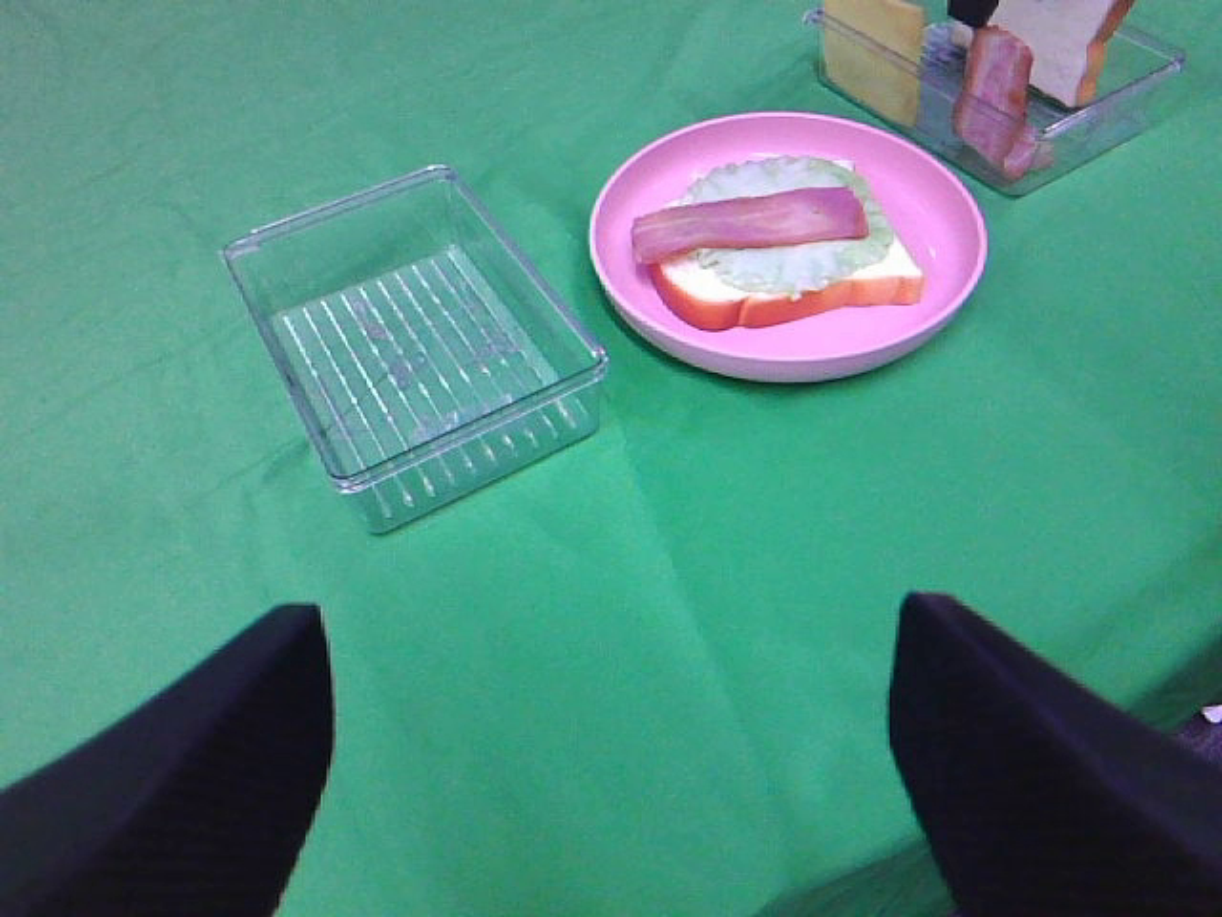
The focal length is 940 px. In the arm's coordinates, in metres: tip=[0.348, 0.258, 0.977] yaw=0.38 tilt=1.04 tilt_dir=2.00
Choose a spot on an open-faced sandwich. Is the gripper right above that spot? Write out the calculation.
Open-faced sandwich: at (774, 239)
Spot straight below the gripper: below the image
Gap right in the image ≈ 0.078 m
Gap up in the image ≈ 0.339 m
Image right, in the arm's axes = (cos(yaw), sin(yaw)) = (cos(0.38), sin(0.38)) = (0.929, 0.371)
Image up, in the arm's axes = (-sin(yaw), cos(yaw)) = (-0.371, 0.929)
Move = gap right · image right + gap up · image up = 0.078 · (0.929, 0.371) + 0.339 · (-0.371, 0.929) = (-0.053, 0.344) m
New position = tip + move = (0.348, 0.258) + (-0.053, 0.344) = (0.295, 0.602) m
Length of the move = √((-0.053)² + 0.344²) = 0.348 m
Lined up (within 0.02 m)? 0.348 ≥ 0.02, so no
